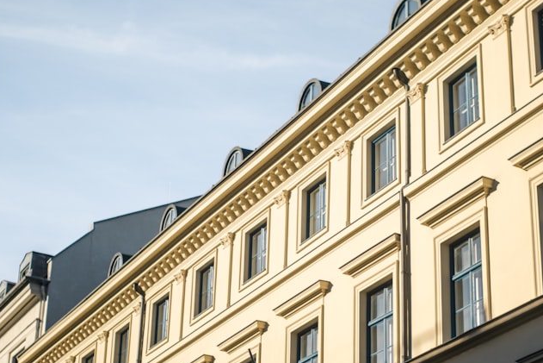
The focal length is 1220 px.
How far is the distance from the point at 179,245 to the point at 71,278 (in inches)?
564

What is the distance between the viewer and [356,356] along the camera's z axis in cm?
2600

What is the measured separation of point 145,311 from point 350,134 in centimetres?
1168

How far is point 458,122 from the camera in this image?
83.6 feet

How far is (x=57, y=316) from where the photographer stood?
156ft

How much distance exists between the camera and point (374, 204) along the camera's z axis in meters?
27.1

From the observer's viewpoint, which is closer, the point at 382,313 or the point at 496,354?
the point at 496,354

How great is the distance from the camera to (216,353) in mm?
32467

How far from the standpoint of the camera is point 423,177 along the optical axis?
25408mm

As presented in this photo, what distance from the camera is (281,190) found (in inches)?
1241

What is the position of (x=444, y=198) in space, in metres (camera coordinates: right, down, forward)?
(3.51, 0.35, 24.63)

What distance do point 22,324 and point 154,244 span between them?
47.1ft

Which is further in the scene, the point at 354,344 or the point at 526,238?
the point at 354,344

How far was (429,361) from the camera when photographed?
76.2 feet

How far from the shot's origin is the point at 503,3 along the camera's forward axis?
24.6 m

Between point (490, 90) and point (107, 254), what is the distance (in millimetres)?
29507

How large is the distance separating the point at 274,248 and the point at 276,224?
683 millimetres

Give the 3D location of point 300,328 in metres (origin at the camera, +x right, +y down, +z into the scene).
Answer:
(0.69, 3.47, 28.80)

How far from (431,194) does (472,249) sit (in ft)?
6.47

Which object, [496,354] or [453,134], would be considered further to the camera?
[453,134]

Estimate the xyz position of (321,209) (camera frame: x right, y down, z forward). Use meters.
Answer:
(1.22, 0.69, 29.67)
